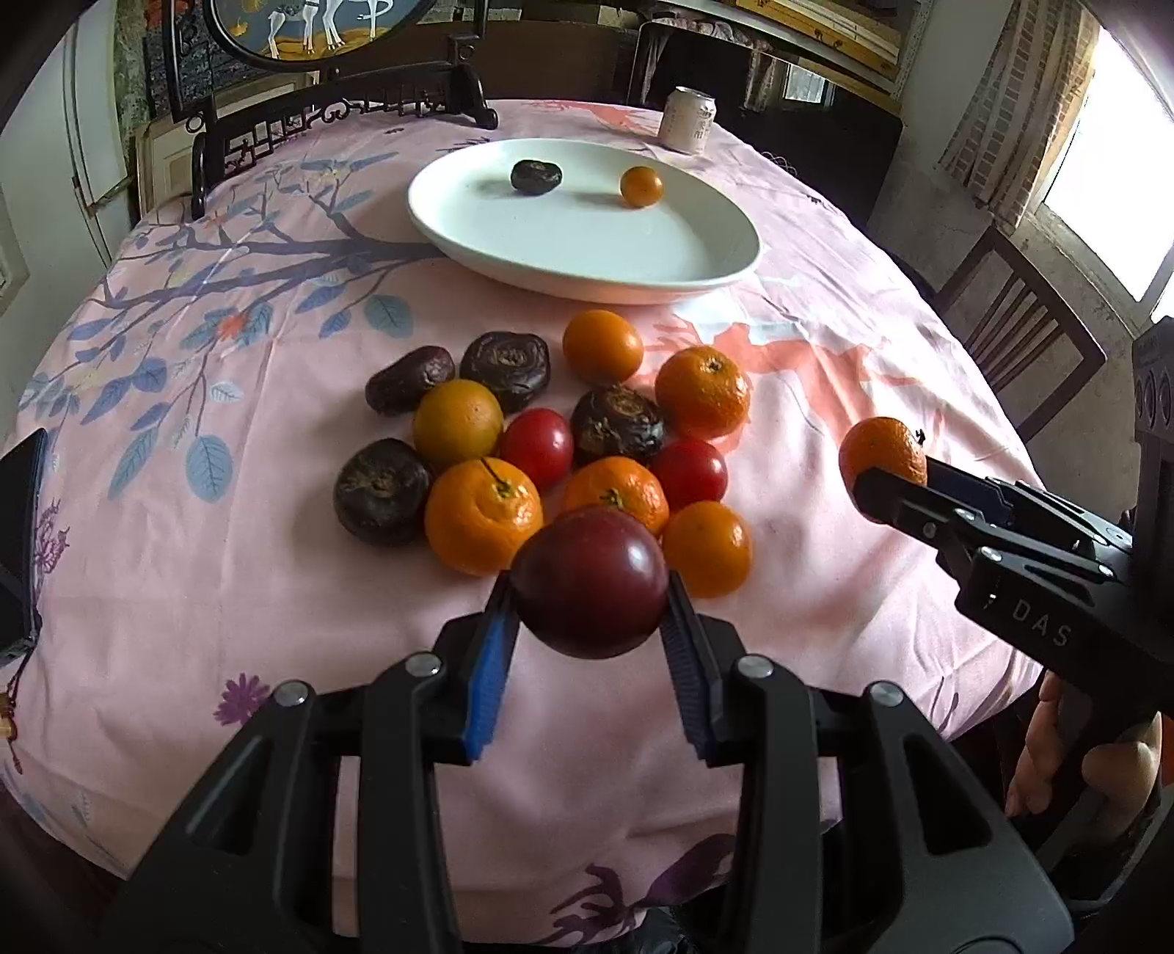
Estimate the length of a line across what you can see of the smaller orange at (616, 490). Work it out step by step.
Actual size ≈ 3.6 cm
Opposite edges: (570, 478), (667, 503)
Size in the image = √((667 − 570)² + (503 − 478)²) = 100 px
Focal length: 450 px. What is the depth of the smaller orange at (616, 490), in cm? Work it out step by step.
Distance = focal length × actual size ÷ size in the image = 450 × 3.6 ÷ 100 = 16.2 cm
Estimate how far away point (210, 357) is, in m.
0.191
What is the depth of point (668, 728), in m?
0.134
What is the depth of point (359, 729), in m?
0.061
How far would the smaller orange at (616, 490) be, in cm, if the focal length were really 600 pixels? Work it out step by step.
Distance = focal length × actual size ÷ size in the image = 600 × 3.6 ÷ 100 = 21.6 cm
